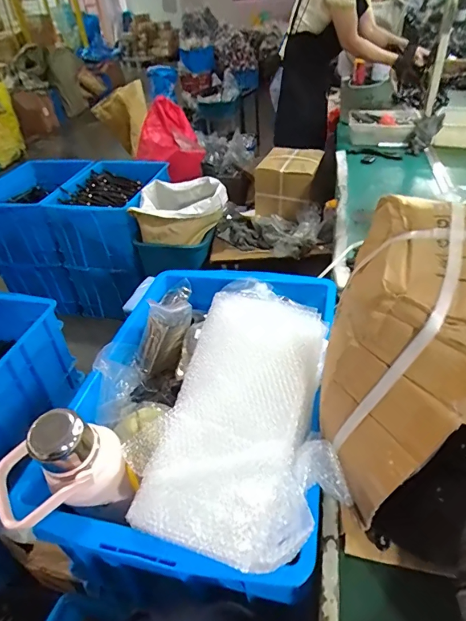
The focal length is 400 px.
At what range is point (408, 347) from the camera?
0.35 meters

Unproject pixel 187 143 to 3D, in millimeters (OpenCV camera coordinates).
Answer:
(-234, -861, 2091)

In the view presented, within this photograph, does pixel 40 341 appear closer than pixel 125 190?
Yes

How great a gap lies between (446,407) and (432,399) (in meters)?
0.01

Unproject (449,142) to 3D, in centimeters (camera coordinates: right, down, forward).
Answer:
(78.5, -61.0, 146.7)

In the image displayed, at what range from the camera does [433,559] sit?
1.448ft

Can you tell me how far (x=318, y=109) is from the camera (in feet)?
7.55

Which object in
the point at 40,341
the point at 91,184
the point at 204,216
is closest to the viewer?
the point at 40,341

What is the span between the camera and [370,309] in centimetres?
35.4

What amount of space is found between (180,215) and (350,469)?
1.28m

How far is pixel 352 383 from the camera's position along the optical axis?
1.332 ft

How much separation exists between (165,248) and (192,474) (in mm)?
1268

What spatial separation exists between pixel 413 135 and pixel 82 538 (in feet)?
5.21

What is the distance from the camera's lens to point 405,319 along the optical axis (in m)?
0.35

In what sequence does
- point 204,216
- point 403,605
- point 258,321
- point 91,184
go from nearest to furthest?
point 403,605 < point 258,321 < point 204,216 < point 91,184

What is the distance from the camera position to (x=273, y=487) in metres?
0.45

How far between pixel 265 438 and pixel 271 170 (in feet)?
4.40

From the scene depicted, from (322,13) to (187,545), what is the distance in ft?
7.83

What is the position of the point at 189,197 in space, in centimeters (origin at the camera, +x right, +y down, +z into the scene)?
(-19.1, -50.2, 179.7)

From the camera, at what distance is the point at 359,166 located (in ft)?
4.58

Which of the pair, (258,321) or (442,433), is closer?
(442,433)

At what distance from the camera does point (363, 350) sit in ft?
1.26

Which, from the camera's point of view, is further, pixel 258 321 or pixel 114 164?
pixel 114 164
